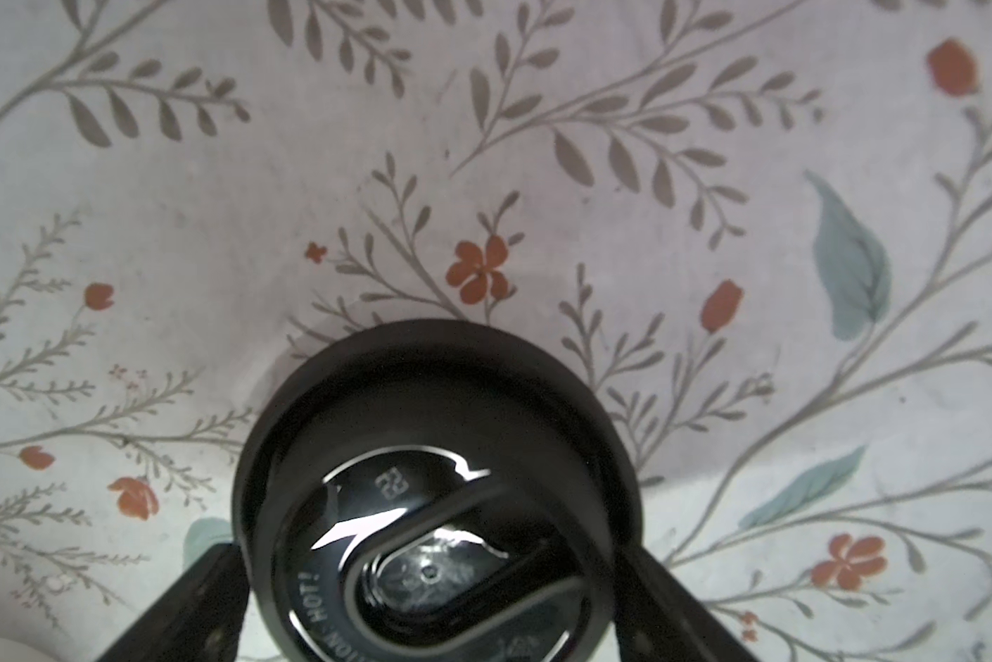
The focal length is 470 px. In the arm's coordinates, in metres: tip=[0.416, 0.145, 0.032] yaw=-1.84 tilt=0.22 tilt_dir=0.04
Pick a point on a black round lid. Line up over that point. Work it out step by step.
Black round lid: at (430, 522)
Where the gripper would land: (430, 575)
Error right in the image ≈ 0.000 m
Error up in the image ≈ 0.015 m
Image right, in the arm's axes = (cos(yaw), sin(yaw)) = (cos(-1.84), sin(-1.84)) = (-0.266, -0.964)
Image up, in the arm's axes = (-sin(yaw), cos(yaw)) = (0.964, -0.266)
Move = error right × image right + error up × image up = 0.000 × (-0.266, -0.964) + 0.015 × (0.964, -0.266) = (0.014, -0.004) m
Target = tip + move = (0.416, 0.145) + (0.014, -0.004) = (0.430, 0.141) m
Length of the move = √(0.014² + (-0.004)²) = 0.015 m
Lined up before the move (within 0.02 m)? 0.015 < 0.02, so yes
